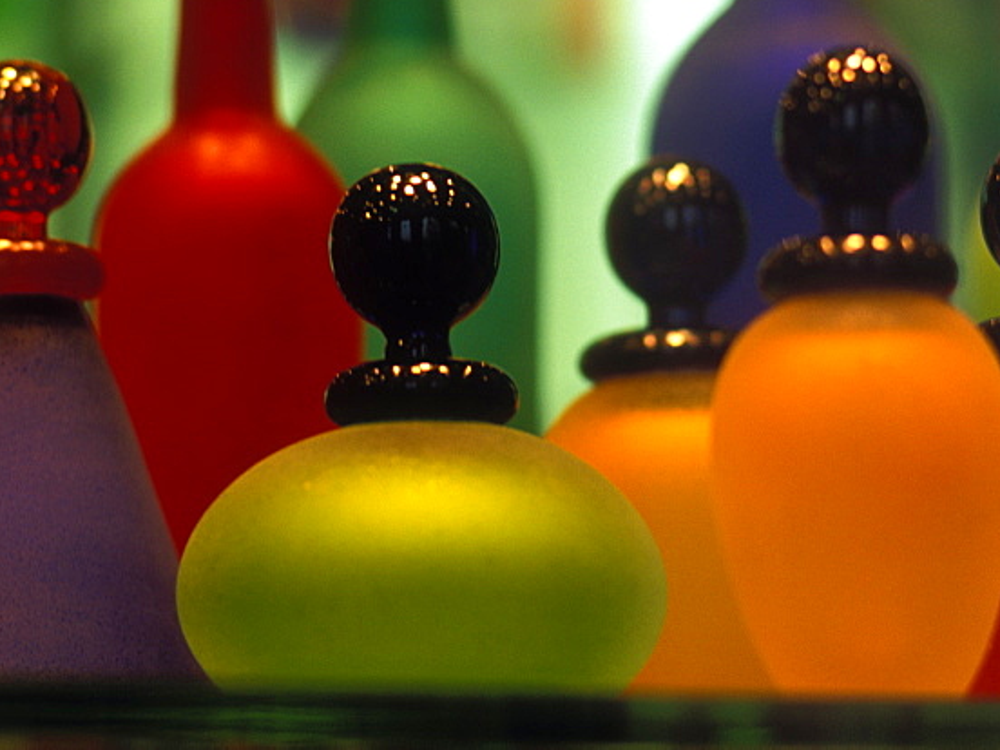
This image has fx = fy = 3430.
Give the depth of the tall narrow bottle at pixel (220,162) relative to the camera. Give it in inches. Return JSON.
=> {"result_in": 24.8}
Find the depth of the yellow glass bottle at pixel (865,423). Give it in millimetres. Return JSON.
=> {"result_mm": 524}
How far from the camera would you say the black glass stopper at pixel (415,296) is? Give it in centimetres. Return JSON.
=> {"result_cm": 53.5}
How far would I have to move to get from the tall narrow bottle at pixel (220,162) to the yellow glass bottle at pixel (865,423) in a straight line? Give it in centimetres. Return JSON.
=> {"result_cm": 15.6}
